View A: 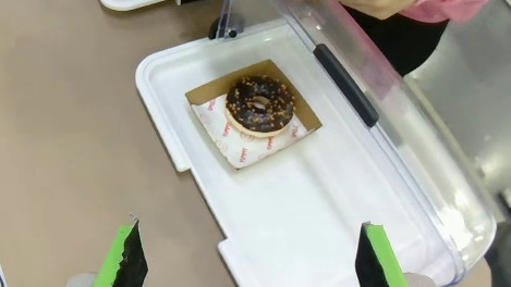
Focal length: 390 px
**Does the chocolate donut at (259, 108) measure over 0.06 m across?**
yes

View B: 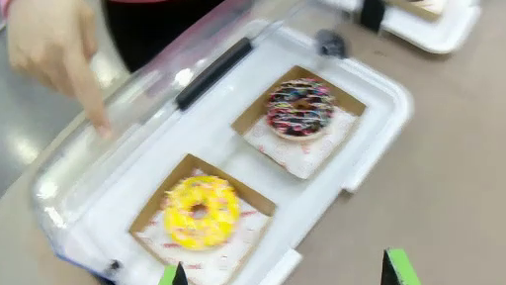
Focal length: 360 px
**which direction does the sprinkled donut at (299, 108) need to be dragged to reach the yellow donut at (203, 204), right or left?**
left

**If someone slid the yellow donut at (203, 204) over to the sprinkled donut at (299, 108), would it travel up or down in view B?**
up

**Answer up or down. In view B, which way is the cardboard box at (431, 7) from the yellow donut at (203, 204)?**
up

